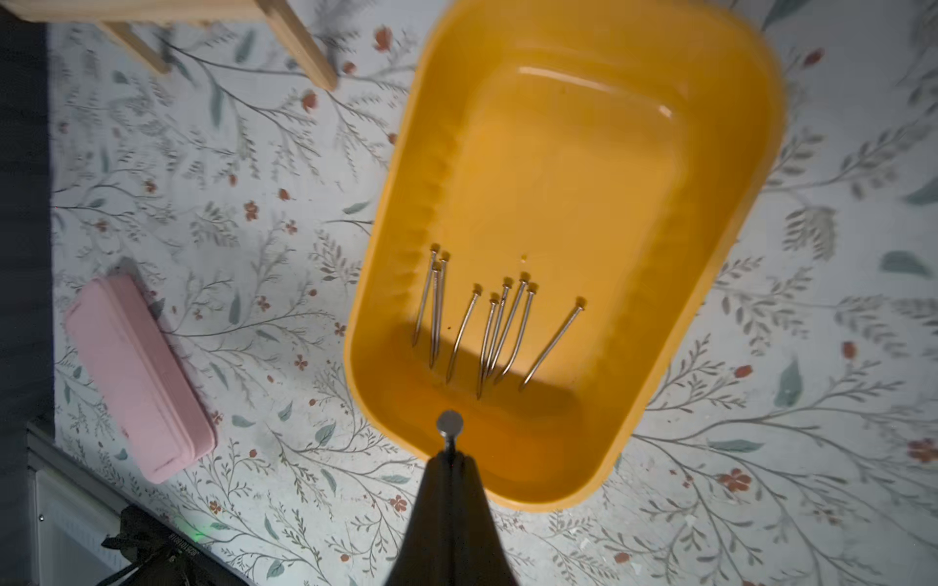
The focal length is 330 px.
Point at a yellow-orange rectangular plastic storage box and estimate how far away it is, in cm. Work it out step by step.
Pixel: (731, 152)
Opposite edges: (395, 149), (702, 302)
Size in the image = sqrt((702 - 395)^2 + (302 - 149)^2) = 343 px
True size ≈ 16.3 cm
Distance from the camera = focal length * true size / size in the image = 330 * 16.3 / 343 = 15.7 cm
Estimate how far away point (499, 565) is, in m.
0.059
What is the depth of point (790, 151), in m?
0.178
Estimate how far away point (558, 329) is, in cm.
22.6
